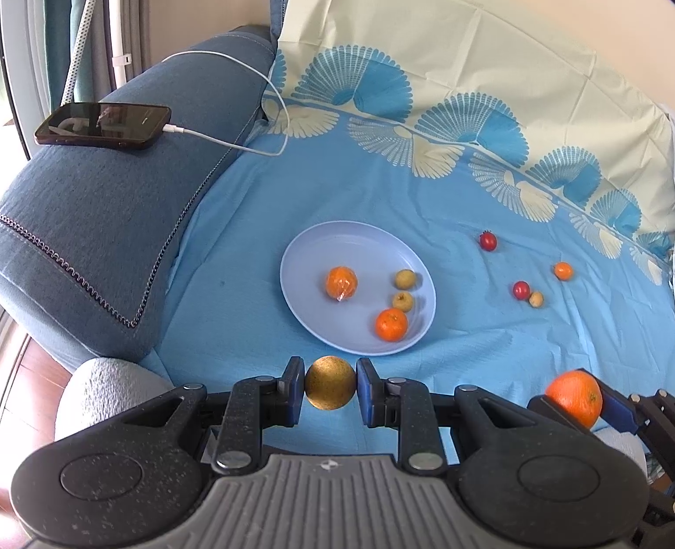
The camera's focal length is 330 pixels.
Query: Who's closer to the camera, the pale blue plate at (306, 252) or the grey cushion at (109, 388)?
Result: The grey cushion.
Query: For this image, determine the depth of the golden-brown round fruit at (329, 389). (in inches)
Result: About 5.0 in.
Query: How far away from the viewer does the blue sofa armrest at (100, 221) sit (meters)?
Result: About 0.227 m.
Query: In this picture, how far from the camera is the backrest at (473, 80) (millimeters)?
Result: About 579 mm.
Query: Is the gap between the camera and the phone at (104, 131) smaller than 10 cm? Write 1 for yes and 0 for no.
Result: 0
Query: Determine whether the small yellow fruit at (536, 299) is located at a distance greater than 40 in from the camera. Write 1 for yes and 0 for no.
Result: 0
